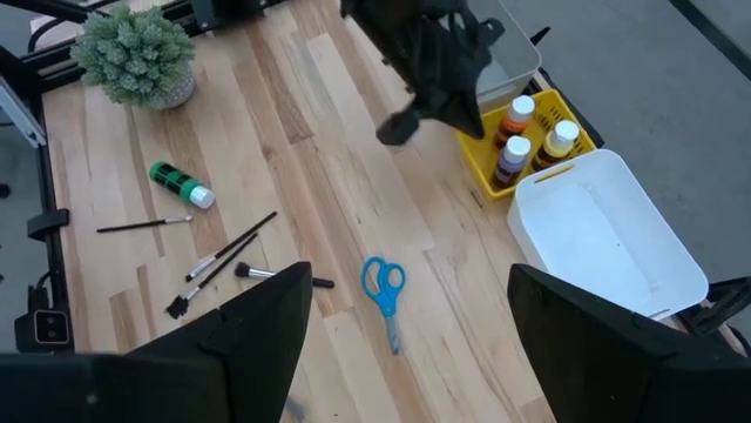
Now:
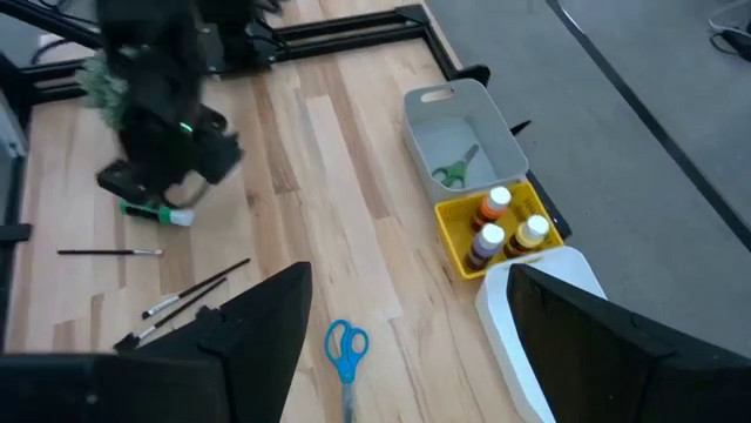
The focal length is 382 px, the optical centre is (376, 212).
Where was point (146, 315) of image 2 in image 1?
[188, 278]
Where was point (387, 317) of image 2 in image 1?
[421, 249]
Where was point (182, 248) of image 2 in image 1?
[210, 210]
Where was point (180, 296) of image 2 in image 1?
[216, 257]
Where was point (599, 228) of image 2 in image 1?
[634, 137]
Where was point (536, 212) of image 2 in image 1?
[564, 117]
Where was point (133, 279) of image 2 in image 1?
[170, 246]
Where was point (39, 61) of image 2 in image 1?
[36, 48]
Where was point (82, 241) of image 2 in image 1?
[116, 218]
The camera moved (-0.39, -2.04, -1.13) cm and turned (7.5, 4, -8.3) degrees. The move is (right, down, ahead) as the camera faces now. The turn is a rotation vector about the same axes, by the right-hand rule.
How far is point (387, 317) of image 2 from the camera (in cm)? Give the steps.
Match in image 1: (421, 249)
Lens distortion: small
With the camera's turn undone = (421, 249) rotated by (-7.5, -4, 8.3) degrees = (385, 304)
Disparity in y = 304 − 317 = -13 px
Pixels from centre = 304 − 212 = 92 px
Depth = (focal length × move down − pixels from centre × move ahead) ÷ disparity = (382 × (-2.04) − 92 × (-1.13)) ÷ (-13) = (-779.28 − (-103.96)) ÷ (-13) = -675.32 ÷ (-13) = 51.9 cm
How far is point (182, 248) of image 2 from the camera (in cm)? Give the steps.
Match in image 1: (210, 210)
Lens distortion: small
With the camera's turn undone = (210, 210) rotated by (-7.5, -4, 8.3) degrees = (175, 234)
Disparity in y = 234 − 248 = -14 px
Pixels from centre = 234 − 212 = 22 px
Depth = (focal length × move down − pixels from centre × move ahead) ÷ disparity = (382 × (-2.04) − 22 × (-1.13)) ÷ (-14) = (-779.28 − (-24.86)) ÷ (-14) = -754.42 ÷ (-14) = 53.9 cm
